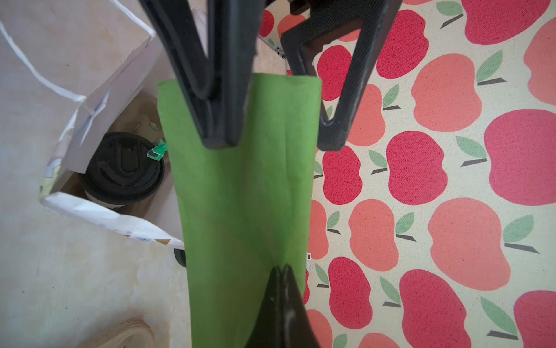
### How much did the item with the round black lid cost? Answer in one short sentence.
I can't tell its price from the photo.

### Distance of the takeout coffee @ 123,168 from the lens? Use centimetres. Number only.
23.7

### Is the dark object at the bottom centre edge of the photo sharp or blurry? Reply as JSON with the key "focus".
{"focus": "blurry"}

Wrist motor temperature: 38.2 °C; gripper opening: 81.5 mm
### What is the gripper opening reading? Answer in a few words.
81.5 mm

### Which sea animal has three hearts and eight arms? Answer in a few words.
The octopus

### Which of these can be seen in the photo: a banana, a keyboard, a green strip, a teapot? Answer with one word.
Strip

